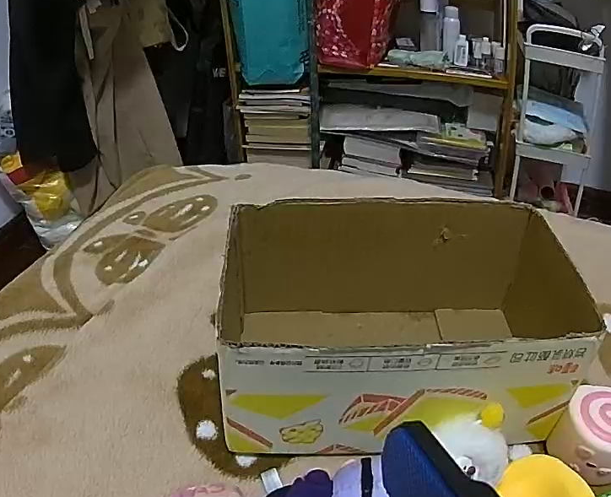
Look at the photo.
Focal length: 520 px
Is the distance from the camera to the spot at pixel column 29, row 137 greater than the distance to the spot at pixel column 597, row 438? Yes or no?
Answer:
Yes
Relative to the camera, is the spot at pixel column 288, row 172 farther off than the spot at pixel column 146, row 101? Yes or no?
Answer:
No
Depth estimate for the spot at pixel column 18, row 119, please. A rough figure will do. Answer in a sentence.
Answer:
The z-distance from the camera to the spot at pixel column 18, row 119 is 105 cm.
